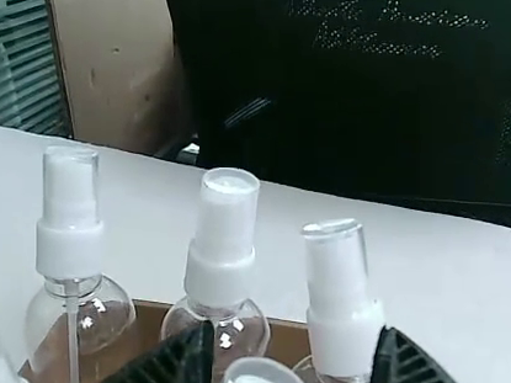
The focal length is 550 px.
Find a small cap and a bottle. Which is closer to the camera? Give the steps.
Small cap: at (221, 256), depth ≈ 17.0 cm
Bottle: at (333, 249), depth ≈ 13.1 cm
Compare the depths: 13.1 < 17.0
Closer: bottle
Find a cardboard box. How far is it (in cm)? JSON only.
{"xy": [122, 76], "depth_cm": 129.8}
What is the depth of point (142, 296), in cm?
35.0
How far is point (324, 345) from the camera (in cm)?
14.0
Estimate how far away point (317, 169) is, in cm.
62.2
